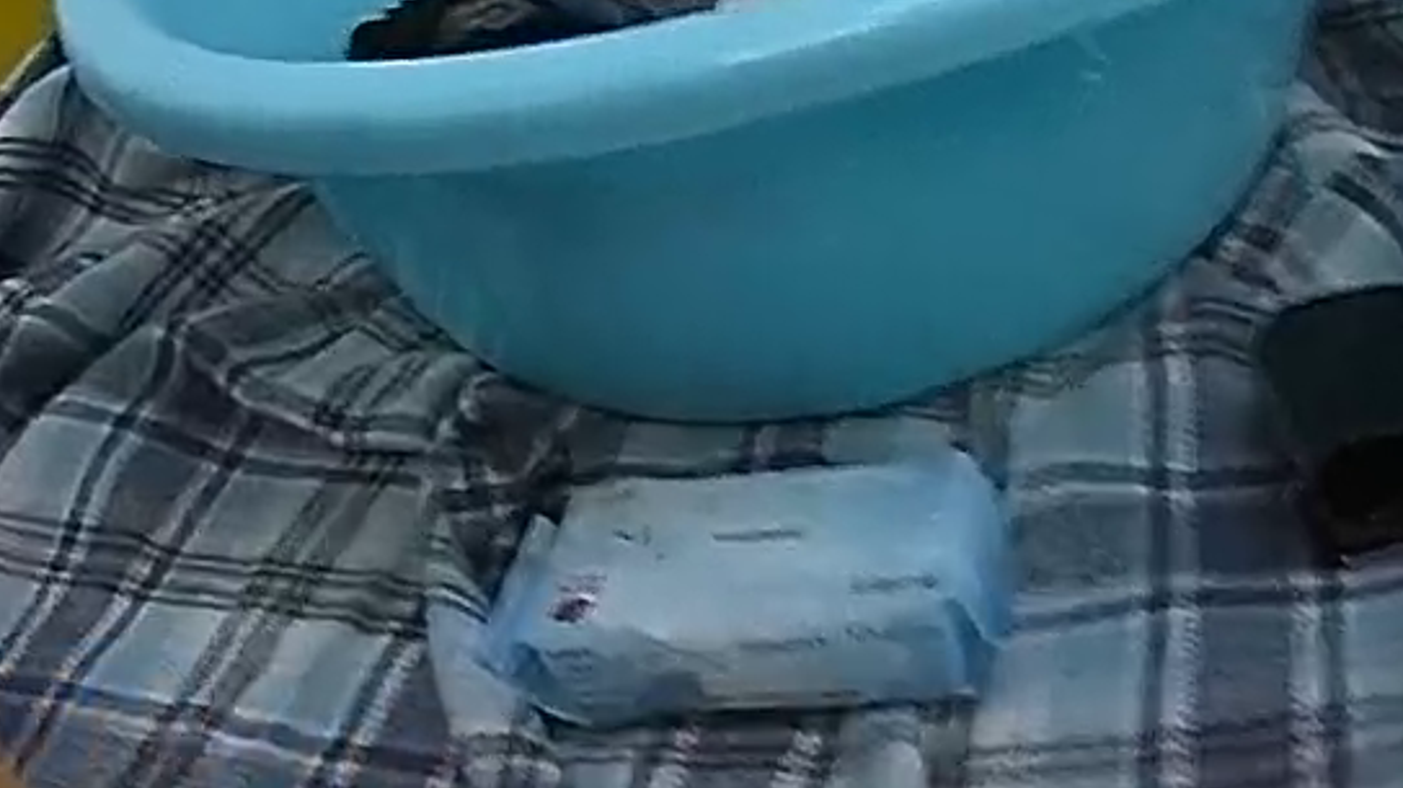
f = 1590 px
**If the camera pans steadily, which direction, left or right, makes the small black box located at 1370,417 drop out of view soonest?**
left

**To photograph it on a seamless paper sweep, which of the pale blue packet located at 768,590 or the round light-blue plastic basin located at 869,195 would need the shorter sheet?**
the pale blue packet

